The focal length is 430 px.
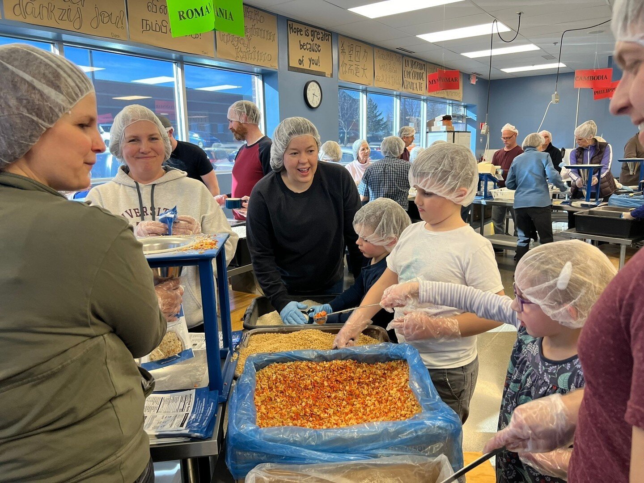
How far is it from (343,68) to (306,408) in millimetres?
6373

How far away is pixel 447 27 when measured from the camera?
6.06m

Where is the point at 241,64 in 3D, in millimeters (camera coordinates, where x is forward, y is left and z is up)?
(5090, 963, 2109)

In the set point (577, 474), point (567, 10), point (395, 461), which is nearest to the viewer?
point (577, 474)

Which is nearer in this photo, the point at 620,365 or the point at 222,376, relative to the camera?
the point at 620,365

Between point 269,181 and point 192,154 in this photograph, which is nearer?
point 269,181

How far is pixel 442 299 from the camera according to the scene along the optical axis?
1206mm

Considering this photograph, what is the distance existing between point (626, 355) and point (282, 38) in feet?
19.1

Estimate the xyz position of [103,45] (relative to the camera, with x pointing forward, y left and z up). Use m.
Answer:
(3.93, 2.01, 1.80)

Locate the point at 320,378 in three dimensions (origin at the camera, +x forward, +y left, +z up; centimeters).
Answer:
(115, 0, -37)

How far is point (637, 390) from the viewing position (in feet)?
1.23

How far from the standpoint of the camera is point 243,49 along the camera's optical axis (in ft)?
16.6

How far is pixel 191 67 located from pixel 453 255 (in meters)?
4.67

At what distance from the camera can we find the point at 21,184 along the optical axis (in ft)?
2.23

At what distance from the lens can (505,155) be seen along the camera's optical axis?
6000 millimetres

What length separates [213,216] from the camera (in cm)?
157

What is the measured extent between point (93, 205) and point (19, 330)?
0.71 ft

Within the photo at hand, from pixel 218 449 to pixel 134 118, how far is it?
1169mm

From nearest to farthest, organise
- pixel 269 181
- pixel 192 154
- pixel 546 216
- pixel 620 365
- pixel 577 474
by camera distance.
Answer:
pixel 620 365
pixel 577 474
pixel 269 181
pixel 192 154
pixel 546 216

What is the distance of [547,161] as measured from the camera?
4.24 m

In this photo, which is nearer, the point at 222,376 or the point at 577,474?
the point at 577,474

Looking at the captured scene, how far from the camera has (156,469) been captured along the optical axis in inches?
52.8

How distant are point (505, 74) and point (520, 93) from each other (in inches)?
29.2
